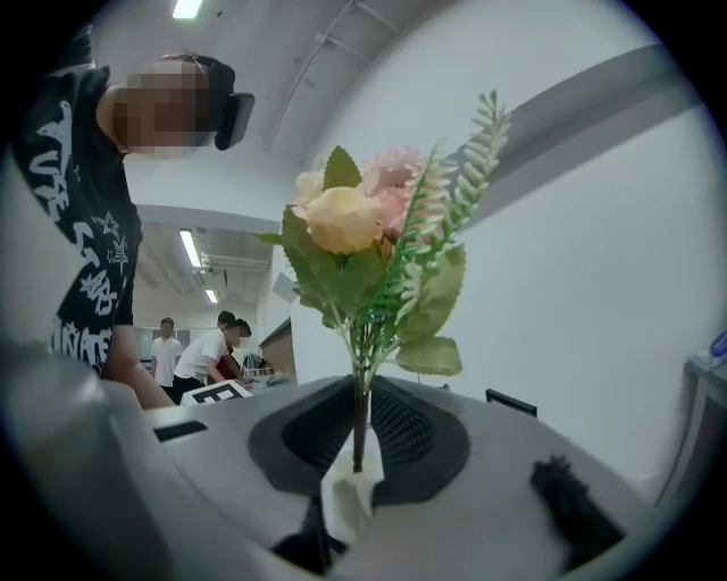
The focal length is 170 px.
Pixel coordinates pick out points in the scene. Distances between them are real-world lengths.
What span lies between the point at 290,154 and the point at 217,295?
490.0 centimetres

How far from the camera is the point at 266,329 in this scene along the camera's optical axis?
324.8 cm

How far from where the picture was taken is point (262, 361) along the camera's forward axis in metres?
3.590

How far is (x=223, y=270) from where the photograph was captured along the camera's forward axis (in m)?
2.981

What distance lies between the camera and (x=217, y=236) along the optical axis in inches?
95.31

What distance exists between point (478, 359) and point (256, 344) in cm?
599.5

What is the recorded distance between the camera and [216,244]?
8.500ft

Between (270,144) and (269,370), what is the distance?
419.5 cm

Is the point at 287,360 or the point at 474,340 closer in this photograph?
the point at 474,340

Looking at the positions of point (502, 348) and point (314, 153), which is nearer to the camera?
point (502, 348)

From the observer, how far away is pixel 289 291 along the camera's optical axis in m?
1.278

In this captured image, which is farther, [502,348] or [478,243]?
[478,243]

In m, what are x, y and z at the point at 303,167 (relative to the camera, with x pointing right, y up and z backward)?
(-0.701, 1.389, -1.597)

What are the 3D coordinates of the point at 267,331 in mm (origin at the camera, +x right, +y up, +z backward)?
(-1988, -806, -3101)

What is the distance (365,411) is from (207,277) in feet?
15.324

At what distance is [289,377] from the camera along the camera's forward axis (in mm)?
1621

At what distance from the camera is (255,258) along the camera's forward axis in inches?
129.22

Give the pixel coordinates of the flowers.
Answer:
(365, 238)
